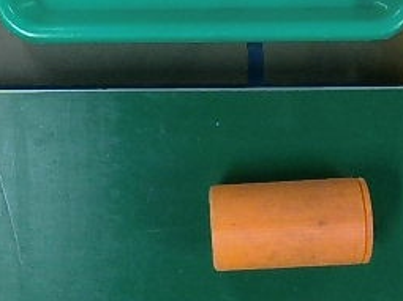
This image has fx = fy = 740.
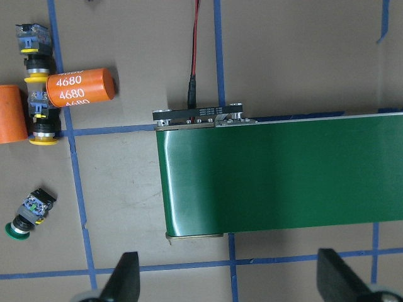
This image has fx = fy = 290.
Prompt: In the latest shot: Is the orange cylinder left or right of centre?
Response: left

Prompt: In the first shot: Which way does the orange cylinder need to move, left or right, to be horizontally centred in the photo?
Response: left

